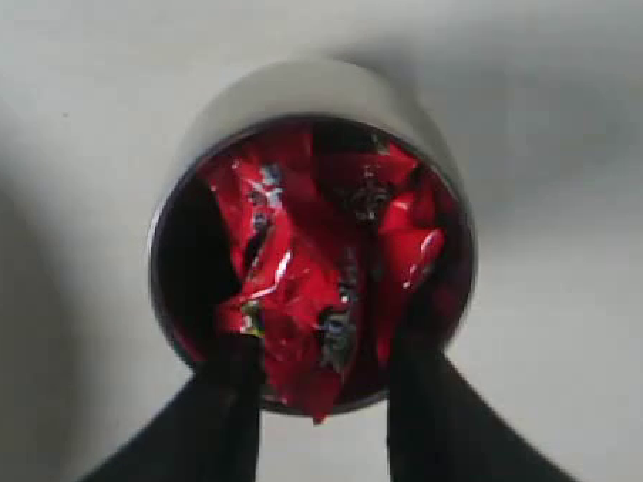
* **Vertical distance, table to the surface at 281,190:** 0.07 m
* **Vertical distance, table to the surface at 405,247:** 0.07 m
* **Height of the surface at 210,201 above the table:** 0.07 m
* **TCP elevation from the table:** 0.10 m
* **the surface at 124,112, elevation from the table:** 0.00 m
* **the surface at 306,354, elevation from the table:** 0.08 m
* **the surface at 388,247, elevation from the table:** 0.07 m
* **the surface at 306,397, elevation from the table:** 0.09 m
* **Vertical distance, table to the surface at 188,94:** 0.00 m
